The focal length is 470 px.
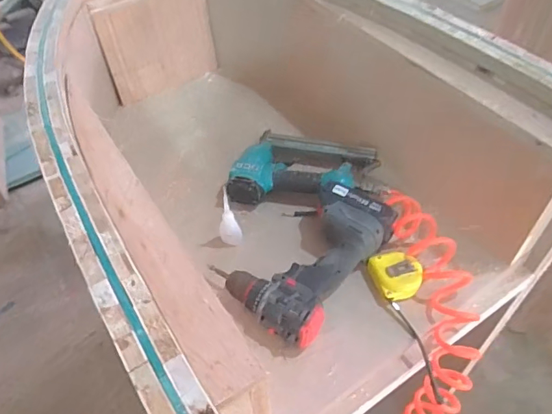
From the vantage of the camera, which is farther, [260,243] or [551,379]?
[551,379]

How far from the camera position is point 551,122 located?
57.4 centimetres

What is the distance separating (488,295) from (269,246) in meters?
0.337

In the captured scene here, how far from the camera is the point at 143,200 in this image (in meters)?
0.509

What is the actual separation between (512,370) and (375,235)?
4.270 feet

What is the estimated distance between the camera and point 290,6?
0.873 m

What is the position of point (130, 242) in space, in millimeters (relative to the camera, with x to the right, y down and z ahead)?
(-145, 35, 468)

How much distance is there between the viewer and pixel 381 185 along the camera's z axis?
749mm

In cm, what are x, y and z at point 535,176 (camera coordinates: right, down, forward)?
(32.5, -3.9, 58.7)

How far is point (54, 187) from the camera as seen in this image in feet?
1.586

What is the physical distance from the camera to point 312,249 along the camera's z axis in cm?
72.1

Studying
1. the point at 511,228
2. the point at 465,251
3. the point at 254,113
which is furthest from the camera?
the point at 254,113

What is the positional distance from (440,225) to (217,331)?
0.481m

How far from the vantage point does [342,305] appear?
26.05 inches

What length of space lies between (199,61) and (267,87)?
6.19 inches

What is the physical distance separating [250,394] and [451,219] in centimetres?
48.0

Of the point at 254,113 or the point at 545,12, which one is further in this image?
the point at 545,12

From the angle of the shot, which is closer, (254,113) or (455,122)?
(455,122)

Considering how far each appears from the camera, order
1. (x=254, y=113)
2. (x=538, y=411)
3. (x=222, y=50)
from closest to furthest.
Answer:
1. (x=254, y=113)
2. (x=222, y=50)
3. (x=538, y=411)

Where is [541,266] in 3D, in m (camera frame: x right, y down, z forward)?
(0.409, 0.092, 0.721)

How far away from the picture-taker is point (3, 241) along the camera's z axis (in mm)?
2059

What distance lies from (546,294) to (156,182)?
52.54 inches

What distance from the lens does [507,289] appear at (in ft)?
2.363
